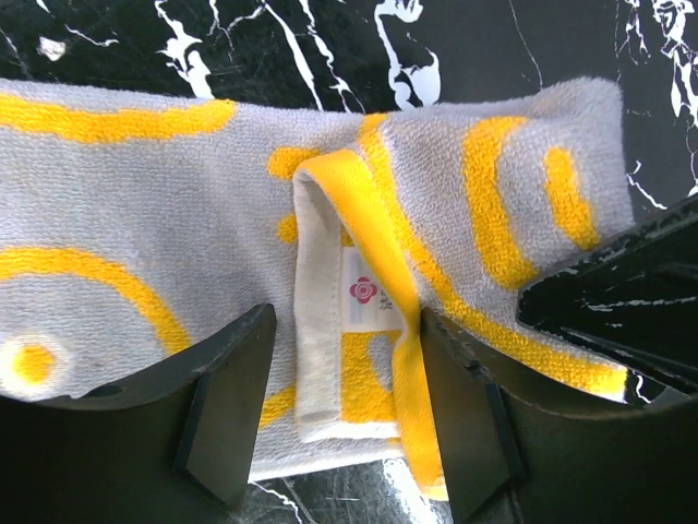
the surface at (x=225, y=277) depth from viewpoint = 14 cm
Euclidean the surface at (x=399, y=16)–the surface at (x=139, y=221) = 12 cm
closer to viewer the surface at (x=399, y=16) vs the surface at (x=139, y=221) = the surface at (x=139, y=221)
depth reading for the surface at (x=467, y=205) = 12 cm
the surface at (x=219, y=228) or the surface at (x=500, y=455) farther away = the surface at (x=219, y=228)
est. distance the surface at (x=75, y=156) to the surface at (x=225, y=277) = 6 cm
